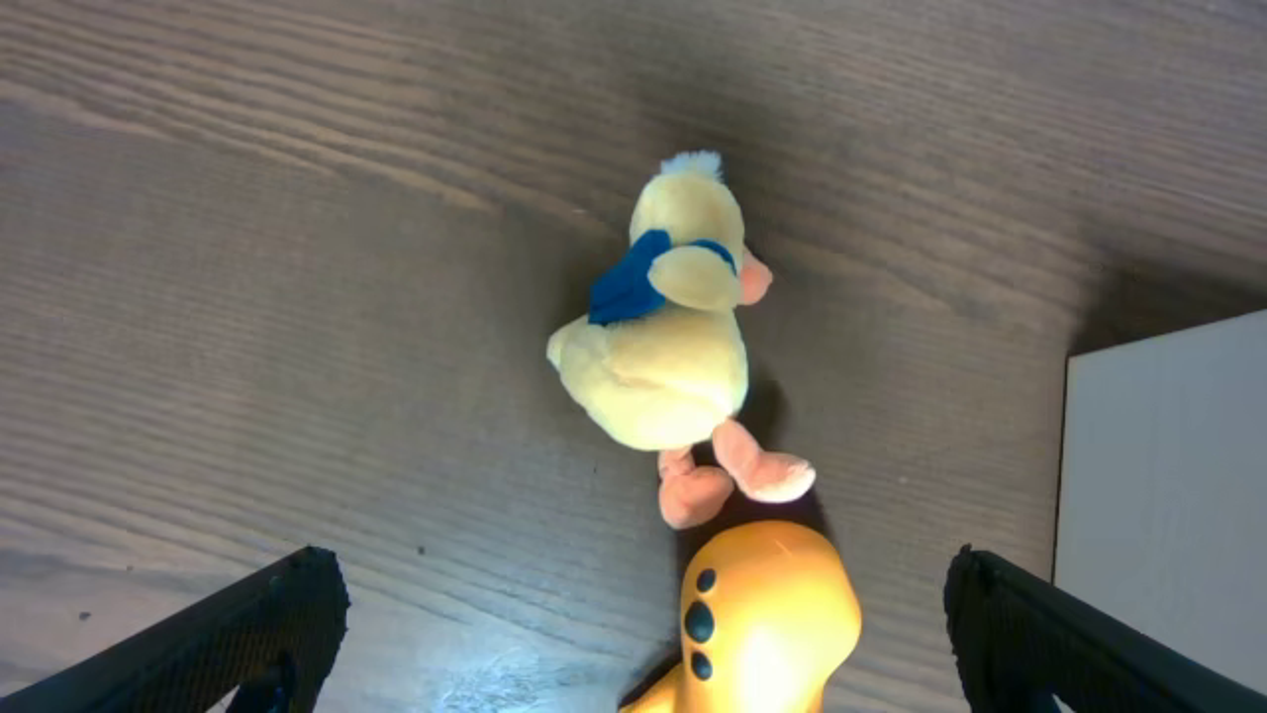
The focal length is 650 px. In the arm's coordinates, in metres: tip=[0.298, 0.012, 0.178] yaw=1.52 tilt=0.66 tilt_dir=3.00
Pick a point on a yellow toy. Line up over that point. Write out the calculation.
Yellow toy: at (773, 612)
Where the gripper would land: (604, 523)
Gap right in the picture ≈ 0.056 m
Gap up in the picture ≈ -0.026 m
Picture right, in the arm's axes = (cos(yaw), sin(yaw)) = (cos(1.52), sin(1.52)) = (0.051, 0.999)
Picture up, in the arm's axes = (-sin(yaw), cos(yaw)) = (-0.999, 0.051)
Move = gap right × picture right + gap up × picture up = 0.056 × (0.051, 0.999) + (-0.026) × (-0.999, 0.051) = (0.029, 0.055) m
Target = tip + move = (0.298, 0.012) + (0.029, 0.055) = (0.327, 0.067) m
Distance to move = √(0.029² + 0.055²) = 0.062 m
Lined up to begin with (within 0.02 m)? 0.062 ≥ 0.02, so no
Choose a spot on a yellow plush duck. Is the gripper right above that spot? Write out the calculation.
Yellow plush duck: at (648, 357)
Where the gripper would land: (604, 523)
Gap right in the picture ≈ 0.013 m
Gap up in the picture ≈ 0.061 m
Picture right, in the arm's axes = (cos(yaw), sin(yaw)) = (cos(1.52), sin(1.52)) = (0.051, 0.999)
Picture up, in the arm's axes = (-sin(yaw), cos(yaw)) = (-0.999, 0.051)
Move = gap right × picture right + gap up × picture up = 0.013 × (0.051, 0.999) + 0.061 × (-0.999, 0.051) = (-0.060, 0.016) m
Target = tip + move = (0.298, 0.012) + (-0.060, 0.016) = (0.238, 0.028) m
Distance to move = √((-0.060)² + 0.016²) = 0.062 m
Lined up (within 0.02 m)? 0.062 ≥ 0.02, so no
